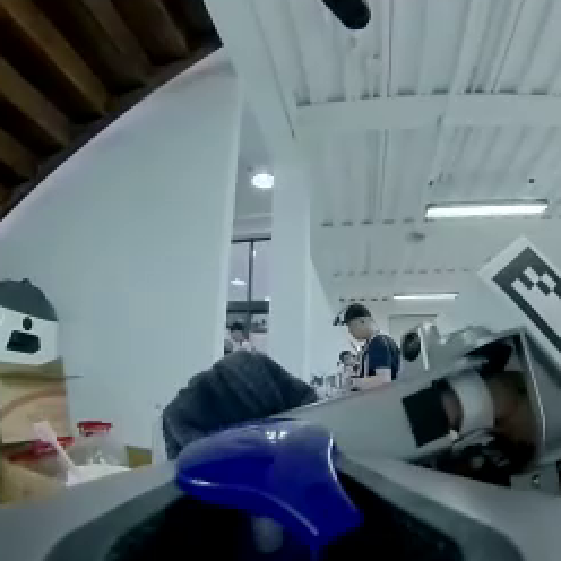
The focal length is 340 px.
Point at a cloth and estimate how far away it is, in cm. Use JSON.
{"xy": [245, 385], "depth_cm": 14.1}
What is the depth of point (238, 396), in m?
0.138
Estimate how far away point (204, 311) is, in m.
1.347
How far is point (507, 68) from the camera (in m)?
1.707
